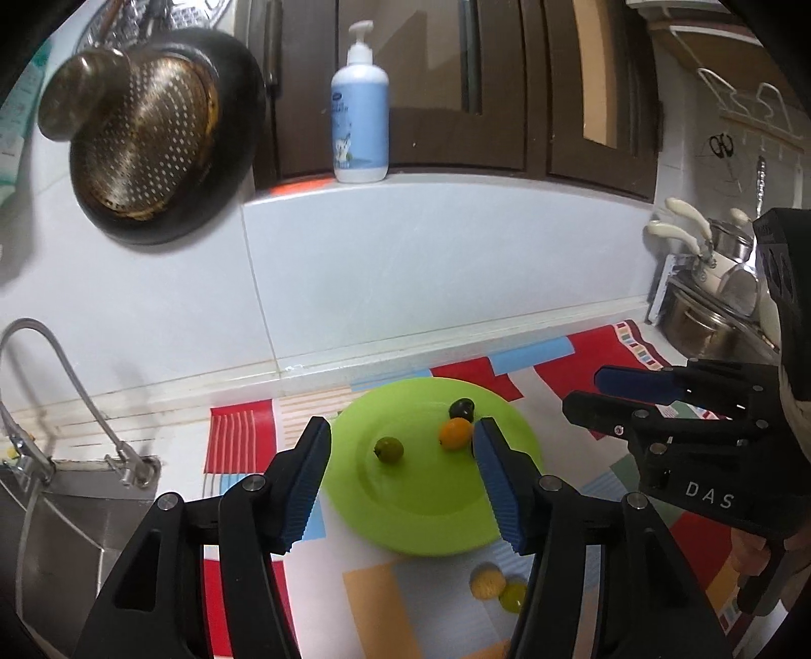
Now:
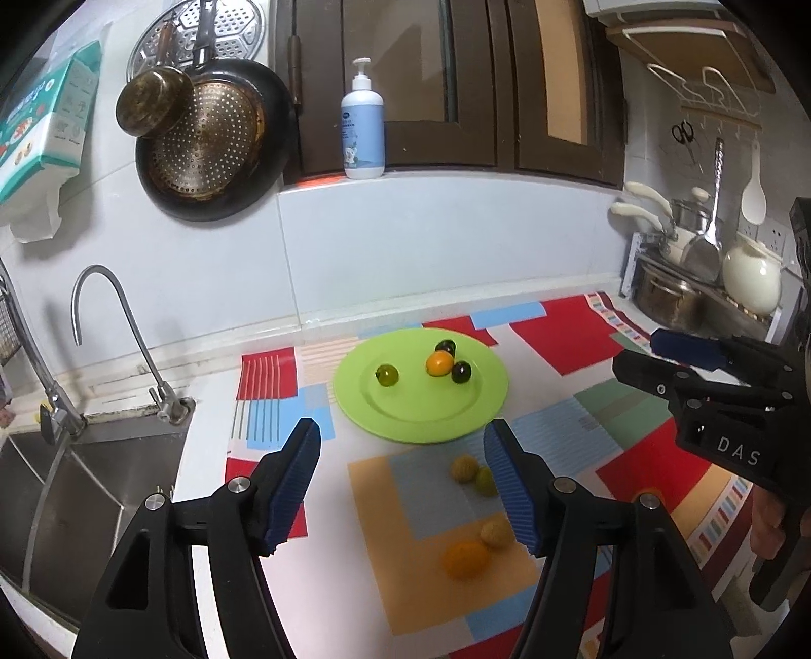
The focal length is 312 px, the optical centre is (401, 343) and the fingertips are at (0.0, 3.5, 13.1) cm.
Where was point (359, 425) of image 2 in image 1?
[354, 527]
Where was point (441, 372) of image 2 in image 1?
[458, 445]
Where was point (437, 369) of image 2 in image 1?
[452, 441]
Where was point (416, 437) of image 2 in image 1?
[429, 545]
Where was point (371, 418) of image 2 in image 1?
[370, 514]
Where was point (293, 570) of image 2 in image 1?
out of view
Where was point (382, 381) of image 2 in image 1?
[383, 460]
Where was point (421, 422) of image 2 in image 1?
[435, 518]
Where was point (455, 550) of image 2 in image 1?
out of view
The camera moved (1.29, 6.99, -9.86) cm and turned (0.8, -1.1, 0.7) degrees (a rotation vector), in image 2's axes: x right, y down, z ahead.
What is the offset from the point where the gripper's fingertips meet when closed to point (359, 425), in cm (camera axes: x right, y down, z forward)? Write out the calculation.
Match in image 1: (354, 527)
Lens distortion: too large to triangulate
Depth by eye: about 32.5 cm
Right of the camera: about -4.6 cm
Down from the camera: about 8.8 cm
Offset = (right, down, depth) - fingertips = (-4.6, 8.8, 32.5) - (0.0, 3.5, 13.1) = (-4.6, 5.3, 19.4) cm
Is that point where the fingertips would close? no
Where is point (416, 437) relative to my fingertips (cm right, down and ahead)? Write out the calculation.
Match in image 1: (429, 545)
Lens distortion: too large to triangulate
Depth by eye: about 30.9 cm
Right of the camera: about 1.5 cm
Down from the camera: about 9.5 cm
Offset = (right, down, depth) - fingertips = (1.5, 9.5, 30.9) - (0.0, 3.5, 13.1) = (1.5, 6.0, 17.8) cm
Is that point where the fingertips would close? no
